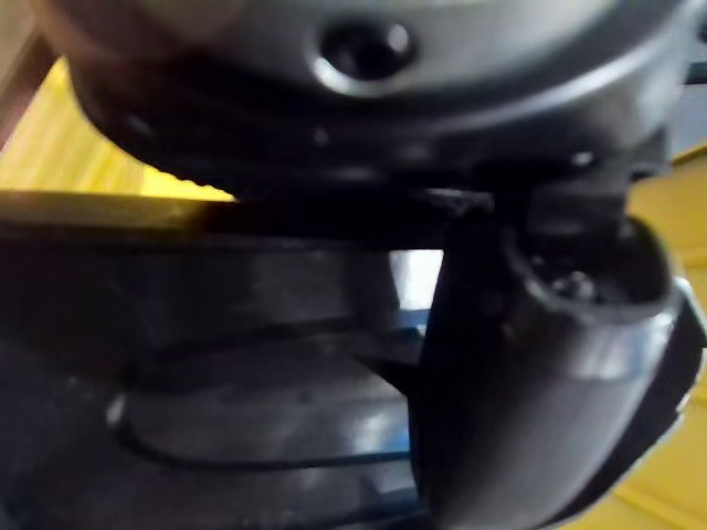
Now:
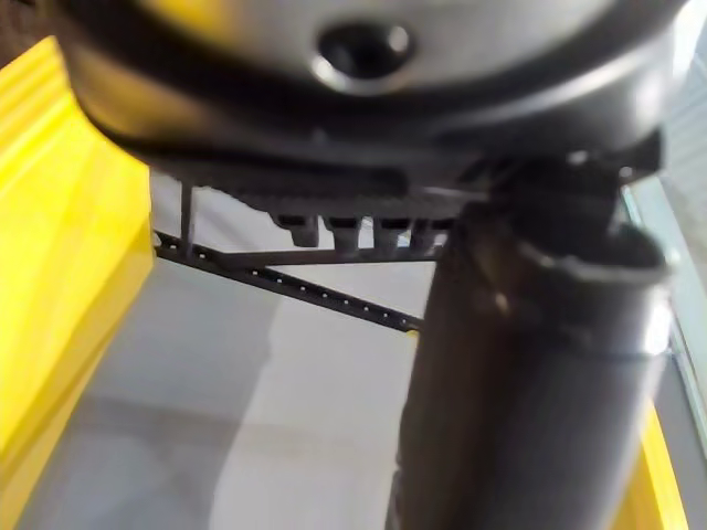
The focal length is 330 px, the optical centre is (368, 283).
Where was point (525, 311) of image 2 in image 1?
moved
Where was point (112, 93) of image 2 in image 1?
moved
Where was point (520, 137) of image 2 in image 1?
on the gripper
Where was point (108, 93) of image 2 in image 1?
moved
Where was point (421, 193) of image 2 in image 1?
on the gripper
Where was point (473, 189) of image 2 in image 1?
on the gripper
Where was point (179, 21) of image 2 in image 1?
moved
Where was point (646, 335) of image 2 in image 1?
moved
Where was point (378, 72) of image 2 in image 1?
moved
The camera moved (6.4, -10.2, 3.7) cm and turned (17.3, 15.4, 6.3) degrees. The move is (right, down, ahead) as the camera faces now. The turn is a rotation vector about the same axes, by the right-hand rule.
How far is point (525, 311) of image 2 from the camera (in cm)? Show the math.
Same point in image 1: it moved, so can't triangulate
Depth by eye ≈ 4.8 cm
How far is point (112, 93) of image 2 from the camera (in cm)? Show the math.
Same point in image 1: it moved, so can't triangulate
Depth by eye ≈ 4.7 cm
